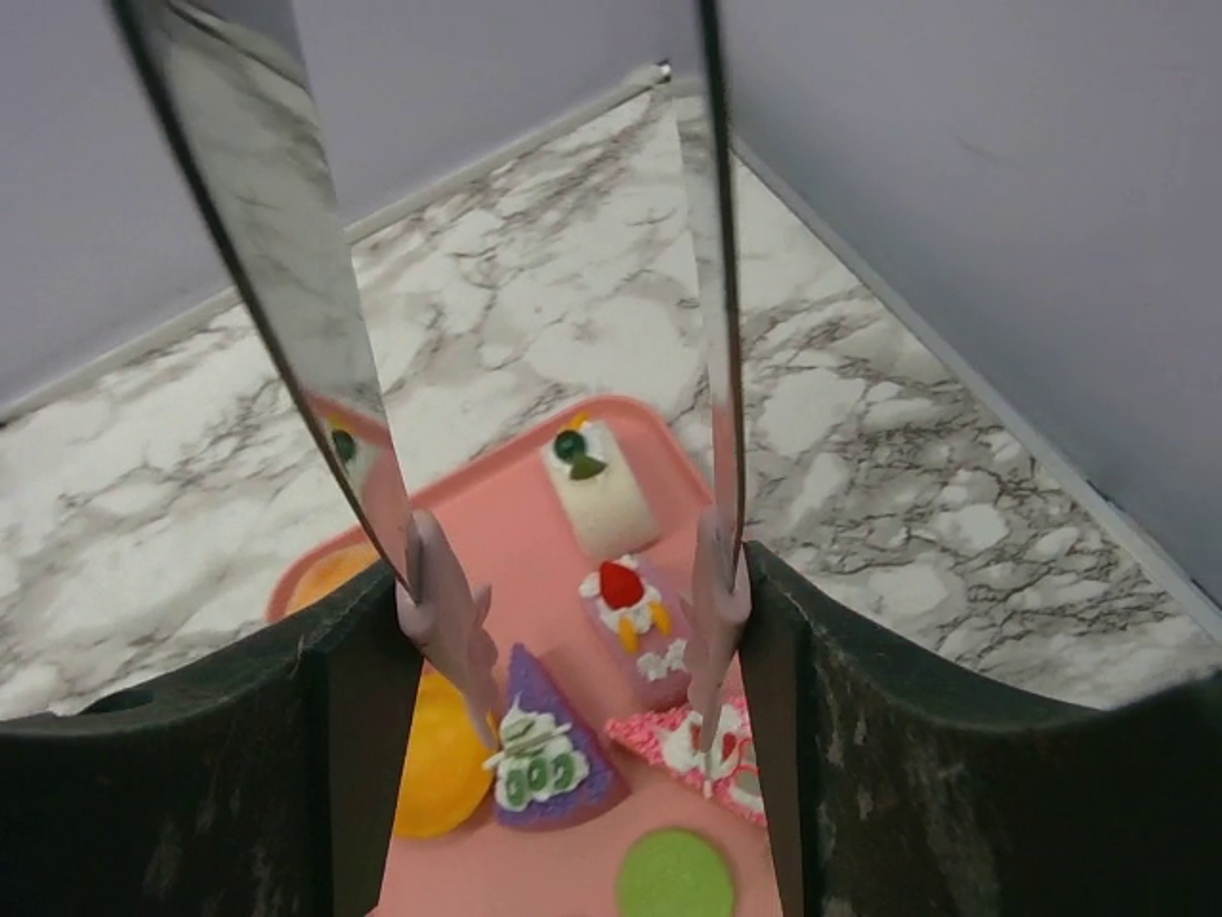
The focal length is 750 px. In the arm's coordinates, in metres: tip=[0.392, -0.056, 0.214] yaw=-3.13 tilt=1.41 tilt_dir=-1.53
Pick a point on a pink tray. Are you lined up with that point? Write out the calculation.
Pink tray: pixel (499, 511)
Going straight down, the gripper lands at: (683, 727)
Error right in the picture ≈ -0.091 m
Error up in the picture ≈ 0.117 m
Picture right, in the arm's axes = (cos(yaw), sin(yaw)) = (cos(-3.13), sin(-3.13)) = (-1.000, -0.012)
Picture up, in the arm's axes = (-sin(yaw), cos(yaw)) = (0.012, -1.000)
Move = error right × picture right + error up × picture up = -0.091 × (-1.000, -0.012) + 0.117 × (0.012, -1.000) = (0.092, -0.116) m
New position = tip + move = (0.392, -0.056) + (0.092, -0.116) = (0.484, -0.172) m
Length of the move = √(0.092² + (-0.116)²) = 0.148 m
Lined up (within 0.02 m)? 0.148 ≥ 0.02, so no
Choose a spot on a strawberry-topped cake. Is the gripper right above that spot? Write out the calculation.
Strawberry-topped cake: pixel (634, 610)
Going straight down, the gripper lands at: (683, 727)
Error right in the picture ≈ -0.014 m
Error up in the picture ≈ 0.041 m
Picture right, in the arm's axes = (cos(yaw), sin(yaw)) = (cos(-3.13), sin(-3.13)) = (-1.000, -0.012)
Picture up, in the arm's axes = (-sin(yaw), cos(yaw)) = (0.012, -1.000)
Move = error right × picture right + error up × picture up = -0.014 × (-1.000, -0.012) + 0.041 × (0.012, -1.000) = (0.014, -0.041) m
New position = tip + move = (0.392, -0.056) + (0.014, -0.041) = (0.406, -0.097) m
Length of the move = √(0.014² + (-0.041)²) = 0.043 m
Lined up (within 0.02 m)? 0.043 ≥ 0.02, so no
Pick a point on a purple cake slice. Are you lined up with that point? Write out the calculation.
Purple cake slice: pixel (558, 782)
Going straight down, the gripper lands at: (683, 727)
Error right in the picture ≈ -0.048 m
Error up in the picture ≈ -0.017 m
Picture right, in the arm's axes = (cos(yaw), sin(yaw)) = (cos(-3.13), sin(-3.13)) = (-1.000, -0.012)
Picture up, in the arm's axes = (-sin(yaw), cos(yaw)) = (0.012, -1.000)
Move = error right × picture right + error up × picture up = -0.048 × (-1.000, -0.012) + (-0.017) × (0.012, -1.000) = (0.048, 0.018) m
New position = tip + move = (0.392, -0.056) + (0.048, 0.018) = (0.440, -0.038) m
Length of the move = √(0.048² + 0.018²) = 0.051 m
Lined up (within 0.02 m)? 0.051 ≥ 0.02, so no
